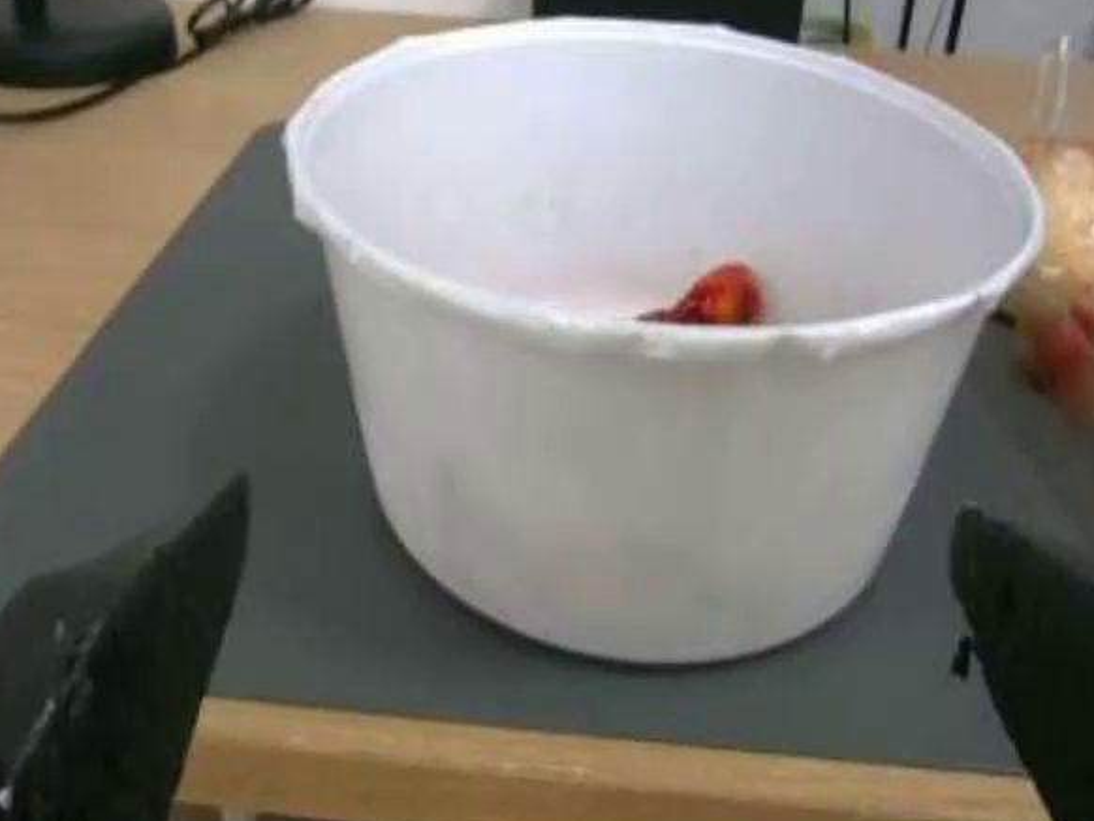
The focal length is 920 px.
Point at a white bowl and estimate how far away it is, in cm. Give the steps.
Position in the image: (636, 491)
Edge pixels: (287, 141), (922, 464)
Apparent size = sqrt((922 - 287)**2 + (464 - 141)**2) = 712 px
Physical size ~ 20.3 cm
Distance = focal length * physical size / apparent size = 920 * 20.3 / 712 = 26.2 cm
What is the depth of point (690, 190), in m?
0.398
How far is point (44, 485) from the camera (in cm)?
32.9
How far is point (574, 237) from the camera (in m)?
0.412
